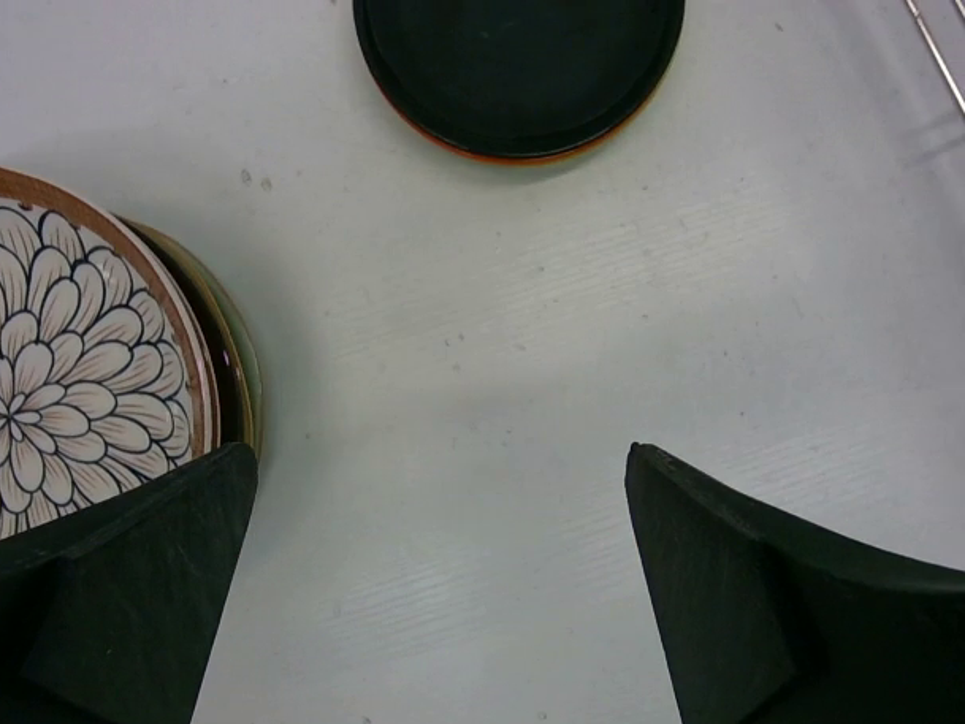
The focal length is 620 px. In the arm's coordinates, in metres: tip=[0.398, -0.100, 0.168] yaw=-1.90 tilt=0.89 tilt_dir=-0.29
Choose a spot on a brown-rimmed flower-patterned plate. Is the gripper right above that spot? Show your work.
Brown-rimmed flower-patterned plate: pixel (46, 398)
Spot straight below the gripper: (470, 422)
Error right in the image ≈ -0.189 m
Error up in the image ≈ 0.014 m
Image right, in the arm's axes = (cos(yaw), sin(yaw)) = (cos(-1.90), sin(-1.90)) = (-0.323, -0.946)
Image up, in the arm's axes = (-sin(yaw), cos(yaw)) = (0.946, -0.323)
Move = error right × image right + error up × image up = -0.189 × (-0.323, -0.946) + 0.014 × (0.946, -0.323) = (0.074, 0.174) m
Goal = tip + move = (0.398, -0.100) + (0.074, 0.174) = (0.472, 0.074) m
Length of the move = √(0.074² + 0.174²) = 0.189 m
Lined up (within 0.02 m)? 0.189 ≥ 0.02, so no
